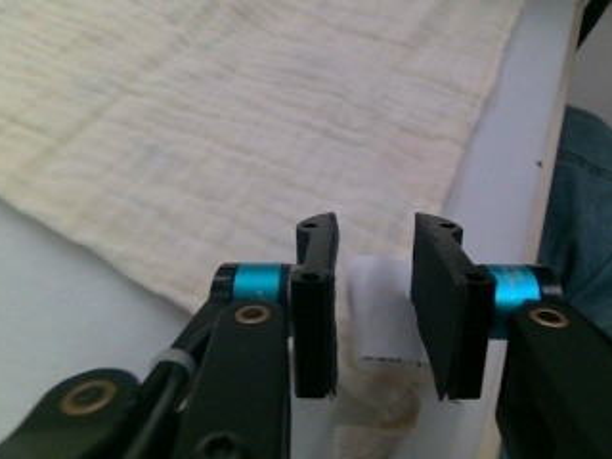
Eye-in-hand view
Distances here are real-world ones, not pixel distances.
line length the spot at pixel (x=352, y=115) to the spot at pixel (x=459, y=127)	49 millimeters
d(the spot at pixel (x=161, y=293), the spot at pixel (x=471, y=270))	95 millimeters
distance from camera to the spot at pixel (x=161, y=293)	132 millimeters
camera-to-spot at pixel (x=400, y=435) distance	113 millimeters
camera range to the spot at pixel (x=486, y=21)	232 millimeters
more distant of the spot at pixel (x=64, y=207) / the spot at pixel (x=459, y=127)	the spot at pixel (x=459, y=127)
3D distance between the spot at pixel (x=400, y=435) and the spot at pixel (x=486, y=21)	228 millimeters
the spot at pixel (x=352, y=115) vs the spot at pixel (x=471, y=270) nearer	the spot at pixel (x=471, y=270)
